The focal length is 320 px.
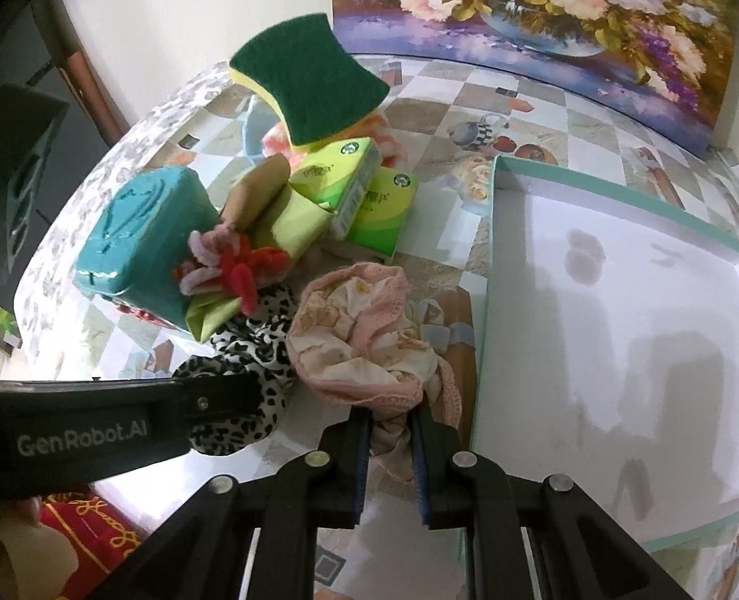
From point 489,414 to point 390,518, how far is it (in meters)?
0.071

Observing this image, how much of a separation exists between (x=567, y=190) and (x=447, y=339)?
0.463ft

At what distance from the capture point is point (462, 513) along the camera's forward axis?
2.36 inches

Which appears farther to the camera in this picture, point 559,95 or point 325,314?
point 559,95

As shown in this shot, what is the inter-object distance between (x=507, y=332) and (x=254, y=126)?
0.759 ft

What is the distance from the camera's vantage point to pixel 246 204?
0.455ft

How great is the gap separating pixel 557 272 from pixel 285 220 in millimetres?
158

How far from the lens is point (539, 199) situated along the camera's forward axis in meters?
0.195

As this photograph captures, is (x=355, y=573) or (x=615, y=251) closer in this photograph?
(x=355, y=573)

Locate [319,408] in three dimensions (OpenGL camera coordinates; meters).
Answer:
(-0.026, -0.056, -0.155)

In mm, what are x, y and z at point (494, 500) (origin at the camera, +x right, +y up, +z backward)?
(28, -45, -57)

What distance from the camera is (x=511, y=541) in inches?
1.71

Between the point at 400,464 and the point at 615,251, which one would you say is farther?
the point at 615,251

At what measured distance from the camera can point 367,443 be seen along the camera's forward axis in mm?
85

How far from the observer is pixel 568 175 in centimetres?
17.3

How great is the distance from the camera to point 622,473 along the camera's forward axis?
10.9 centimetres

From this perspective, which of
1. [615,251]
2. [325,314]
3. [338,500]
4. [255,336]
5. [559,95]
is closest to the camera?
[338,500]

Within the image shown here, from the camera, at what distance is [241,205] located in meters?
0.138

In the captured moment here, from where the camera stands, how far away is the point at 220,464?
14.4 cm

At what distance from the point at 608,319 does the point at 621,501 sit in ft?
0.355

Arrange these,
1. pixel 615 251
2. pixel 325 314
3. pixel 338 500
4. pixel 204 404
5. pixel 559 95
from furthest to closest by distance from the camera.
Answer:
pixel 559 95
pixel 615 251
pixel 325 314
pixel 204 404
pixel 338 500

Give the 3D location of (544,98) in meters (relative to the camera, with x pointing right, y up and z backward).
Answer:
(0.197, 0.238, -0.269)

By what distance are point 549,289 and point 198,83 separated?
70.3cm
